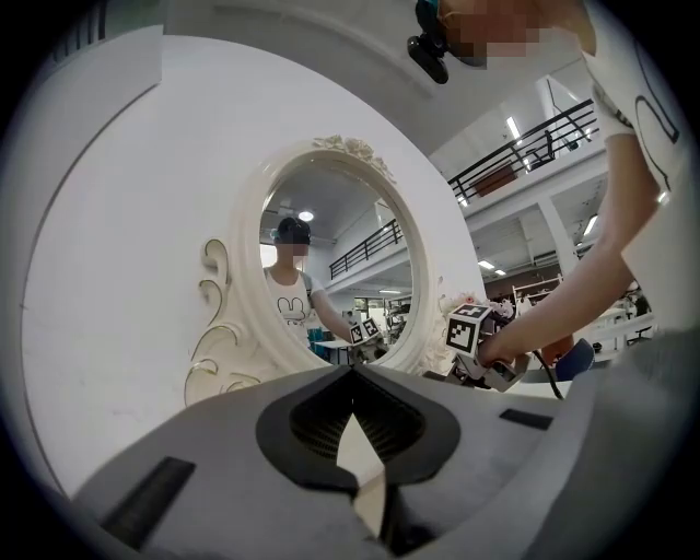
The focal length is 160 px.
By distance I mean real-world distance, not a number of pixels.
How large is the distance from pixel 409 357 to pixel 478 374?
16.1 centimetres

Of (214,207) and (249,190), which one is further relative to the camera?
(249,190)

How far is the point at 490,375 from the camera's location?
21.0 centimetres

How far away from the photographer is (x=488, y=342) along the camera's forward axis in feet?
0.737

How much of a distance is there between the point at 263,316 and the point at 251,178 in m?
0.268

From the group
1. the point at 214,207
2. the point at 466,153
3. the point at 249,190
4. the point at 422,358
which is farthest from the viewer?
the point at 466,153

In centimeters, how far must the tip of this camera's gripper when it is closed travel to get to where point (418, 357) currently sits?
33.7

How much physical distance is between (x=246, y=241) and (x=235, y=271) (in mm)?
53

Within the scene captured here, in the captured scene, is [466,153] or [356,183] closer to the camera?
[356,183]

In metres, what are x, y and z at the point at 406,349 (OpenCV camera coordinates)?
(0.138, 0.169, 0.375)

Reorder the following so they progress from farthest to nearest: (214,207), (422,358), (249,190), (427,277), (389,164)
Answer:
(389,164), (427,277), (422,358), (249,190), (214,207)

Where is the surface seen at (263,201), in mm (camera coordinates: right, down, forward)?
(-158, -144, 264)

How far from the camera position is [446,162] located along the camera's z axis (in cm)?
373.1

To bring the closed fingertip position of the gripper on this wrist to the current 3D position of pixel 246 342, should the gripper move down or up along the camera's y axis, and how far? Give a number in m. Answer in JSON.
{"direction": "down", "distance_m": 0.037}

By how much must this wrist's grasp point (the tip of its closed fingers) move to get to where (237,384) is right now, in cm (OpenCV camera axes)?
(-16.1, 8.9, 6.8)

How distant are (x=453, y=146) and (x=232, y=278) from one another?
551.1 centimetres

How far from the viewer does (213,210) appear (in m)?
0.225

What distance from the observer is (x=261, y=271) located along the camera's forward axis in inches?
9.43

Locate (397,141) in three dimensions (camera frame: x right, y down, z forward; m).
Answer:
(0.288, -0.844, 0.804)

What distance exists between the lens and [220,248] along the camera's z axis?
21.0cm

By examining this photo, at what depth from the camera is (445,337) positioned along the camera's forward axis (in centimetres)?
27.2

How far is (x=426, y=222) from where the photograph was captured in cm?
61.7

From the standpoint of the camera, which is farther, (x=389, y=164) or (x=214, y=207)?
(x=389, y=164)

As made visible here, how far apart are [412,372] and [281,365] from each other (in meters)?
0.314

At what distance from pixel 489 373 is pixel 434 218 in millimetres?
680

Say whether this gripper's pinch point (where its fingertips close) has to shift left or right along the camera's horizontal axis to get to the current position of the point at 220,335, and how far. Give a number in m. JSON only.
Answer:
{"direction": "left", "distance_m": 0.190}

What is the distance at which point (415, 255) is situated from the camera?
0.528m
